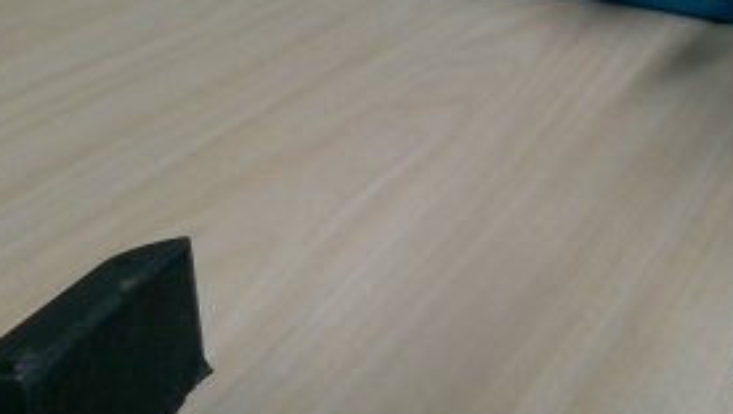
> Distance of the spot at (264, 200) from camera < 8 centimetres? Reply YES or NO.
NO.
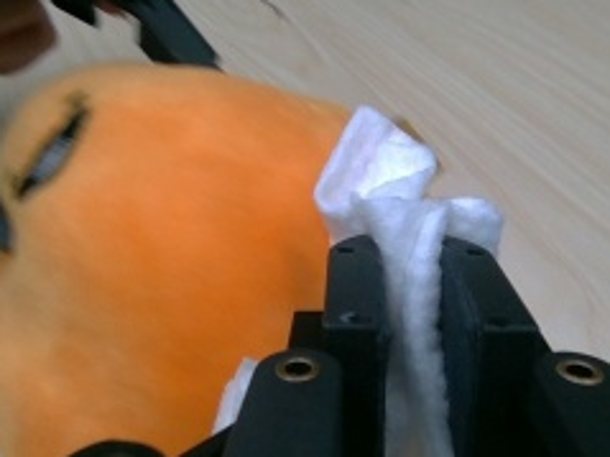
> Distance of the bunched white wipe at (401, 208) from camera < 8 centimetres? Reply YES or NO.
NO.
